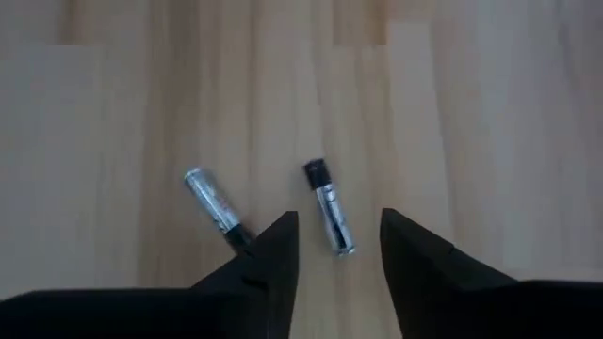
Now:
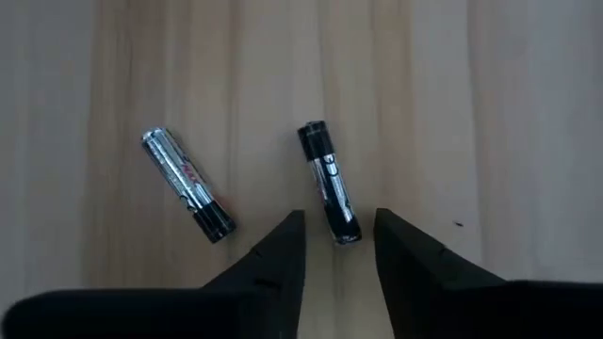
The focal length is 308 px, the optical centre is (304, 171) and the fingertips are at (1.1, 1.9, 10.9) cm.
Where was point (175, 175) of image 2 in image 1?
[209, 204]
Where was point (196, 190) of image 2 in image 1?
[225, 215]
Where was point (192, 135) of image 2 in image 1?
[222, 173]
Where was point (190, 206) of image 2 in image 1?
[221, 228]
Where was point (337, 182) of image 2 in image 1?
[334, 206]
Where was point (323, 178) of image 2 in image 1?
[324, 204]
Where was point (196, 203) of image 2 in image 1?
[226, 226]
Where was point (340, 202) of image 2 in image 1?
[337, 222]
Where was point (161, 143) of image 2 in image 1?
[199, 180]
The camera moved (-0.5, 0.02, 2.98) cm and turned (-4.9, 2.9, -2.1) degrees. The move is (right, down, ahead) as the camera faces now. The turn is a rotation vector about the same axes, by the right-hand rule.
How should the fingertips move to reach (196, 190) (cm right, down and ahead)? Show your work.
Same point in image 1: (225, 215)
Lens distortion: small
Without the rotation = (225, 215) rotated by (4.9, -2.9, 2.1) degrees = (208, 186)
Parallax in x = 208 − 196 = 12 px
Pixels from centre = 208 − 304 = -96 px
Depth = (focal length × move right − pixels from centre × move ahead) / parallax = (308 × (-0.5) − (-96) × 2.98) / 12 = (-154 − (-286.08)) / 12 = 132.08 / 12 = 11.0 cm
Right of the camera = (x − centre x) × depth / focal length = (196 − 304) × 11.0 / 308 = -3.9 cm
Down from the camera = (y − centre y) × depth / focal length = (190 − 171) × 11.0 / 308 = 0.7 cm
Offset = (right, down, depth) − fingertips = (-3.9, 0.7, 11.0) − (1.1, 1.9, 10.9) = (-5.0, -1.2, 0.1) cm
Would the fingertips close on that exact spot? maybe
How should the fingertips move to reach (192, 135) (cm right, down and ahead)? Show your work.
Same point in image 1: (222, 173)
Lens distortion: small
Without the rotation = (222, 173) rotated by (4.9, -2.9, 2.1) degrees = (205, 143)
Parallax in x = 205 − 192 = 13 px
Pixels from centre = 205 − 304 = -99 px
Depth = (focal length × move right − pixels from centre × move ahead) / parallax = (308 × (-0.5) − (-99) × 2.98) / 13 = (-154 − (-295.02)) / 13 = 141.02 / 13 = 10.8 cm
Right of the camera = (x − centre x) × depth / focal length = (192 − 304) × 10.8 / 308 = -3.9 cm
Down from the camera = (y − centre y) × depth / focal length = (135 − 171) × 10.8 / 308 = -1.3 cm
Offset = (right, down, depth) − fingertips = (-3.9, -1.3, 10.8) − (1.1, 1.9, 10.9) = (-5.0, -3.2, -0.1) cm
Would the fingertips close on that exact spot? no
